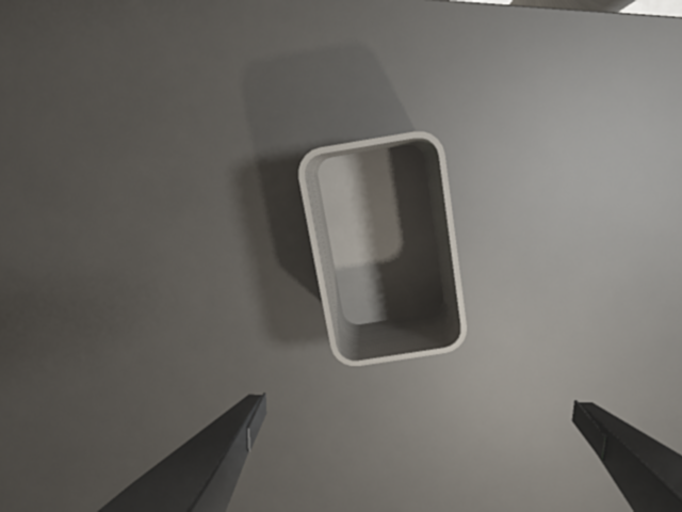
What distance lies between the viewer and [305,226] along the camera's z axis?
1.227 ft

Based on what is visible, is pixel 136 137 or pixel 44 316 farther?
pixel 44 316

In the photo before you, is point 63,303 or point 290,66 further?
point 63,303

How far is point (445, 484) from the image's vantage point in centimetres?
41.2

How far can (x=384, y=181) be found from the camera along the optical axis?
0.359m

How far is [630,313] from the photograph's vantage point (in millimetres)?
369

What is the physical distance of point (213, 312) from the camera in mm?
394

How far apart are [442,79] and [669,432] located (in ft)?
1.245

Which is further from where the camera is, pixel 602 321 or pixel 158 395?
pixel 158 395

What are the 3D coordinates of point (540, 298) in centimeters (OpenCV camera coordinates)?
(17.5, 3.7, 37.2)

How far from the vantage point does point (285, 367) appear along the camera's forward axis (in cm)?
40.0

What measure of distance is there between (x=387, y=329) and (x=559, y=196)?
18.1 cm

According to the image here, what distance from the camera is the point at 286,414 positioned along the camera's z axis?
409 mm

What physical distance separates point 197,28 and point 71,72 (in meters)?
0.108

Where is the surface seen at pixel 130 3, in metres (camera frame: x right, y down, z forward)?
(-0.162, -0.195, 0.350)

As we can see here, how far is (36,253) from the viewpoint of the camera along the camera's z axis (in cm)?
39.4

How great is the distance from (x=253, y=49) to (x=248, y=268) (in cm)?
17.7
